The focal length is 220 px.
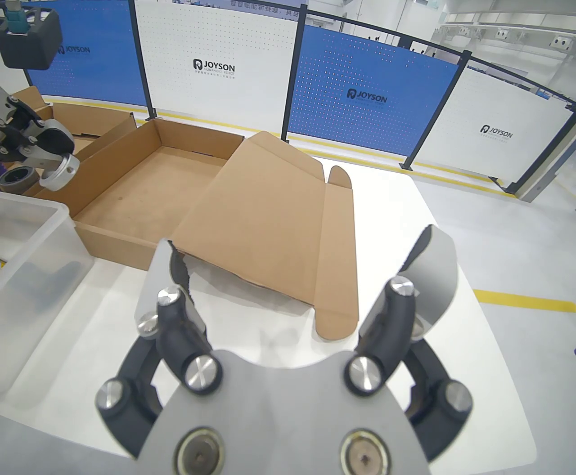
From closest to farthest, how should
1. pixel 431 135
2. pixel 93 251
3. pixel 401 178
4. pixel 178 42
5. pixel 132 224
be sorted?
pixel 93 251 < pixel 132 224 < pixel 401 178 < pixel 178 42 < pixel 431 135

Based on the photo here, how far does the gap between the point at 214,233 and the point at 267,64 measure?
223.3 centimetres

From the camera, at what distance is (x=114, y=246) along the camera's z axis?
25.6 centimetres

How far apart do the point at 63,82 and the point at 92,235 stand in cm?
333.4

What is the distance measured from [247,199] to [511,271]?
2.085 m

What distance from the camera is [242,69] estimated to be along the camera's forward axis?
197.1 centimetres

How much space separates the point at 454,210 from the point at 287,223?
86.33 inches

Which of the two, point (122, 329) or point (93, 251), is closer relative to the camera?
point (122, 329)

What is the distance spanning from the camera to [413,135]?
7.313 feet

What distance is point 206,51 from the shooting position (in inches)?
74.25

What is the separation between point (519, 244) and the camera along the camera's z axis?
1.736 metres

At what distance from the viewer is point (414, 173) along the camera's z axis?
7.538 ft

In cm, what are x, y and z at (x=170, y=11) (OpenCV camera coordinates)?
(-101.3, -184.8, 167.7)

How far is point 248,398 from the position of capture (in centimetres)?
5.3

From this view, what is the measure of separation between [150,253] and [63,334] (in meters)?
0.133

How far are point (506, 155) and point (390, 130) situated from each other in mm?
1337

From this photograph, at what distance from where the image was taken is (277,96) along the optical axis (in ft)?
6.952

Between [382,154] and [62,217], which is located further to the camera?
[382,154]

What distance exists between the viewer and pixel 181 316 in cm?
7.5

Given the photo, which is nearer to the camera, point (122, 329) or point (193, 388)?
point (193, 388)

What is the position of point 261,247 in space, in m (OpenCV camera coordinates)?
(-0.038, 0.028, 0.306)

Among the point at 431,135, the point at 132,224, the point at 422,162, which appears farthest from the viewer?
the point at 422,162

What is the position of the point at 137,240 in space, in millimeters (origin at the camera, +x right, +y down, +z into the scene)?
(-174, 15, 242)
